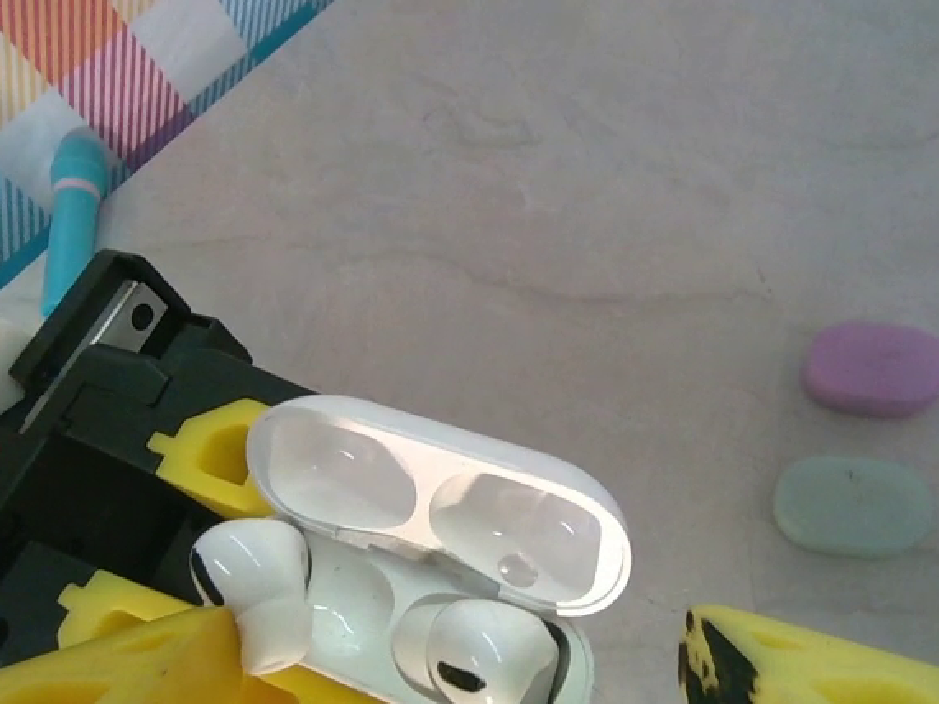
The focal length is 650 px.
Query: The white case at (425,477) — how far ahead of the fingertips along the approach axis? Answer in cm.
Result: approximately 1.1 cm
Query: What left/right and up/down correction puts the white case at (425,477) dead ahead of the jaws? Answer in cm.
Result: left by 0.5 cm, up by 2.1 cm
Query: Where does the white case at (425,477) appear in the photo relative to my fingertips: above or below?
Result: above
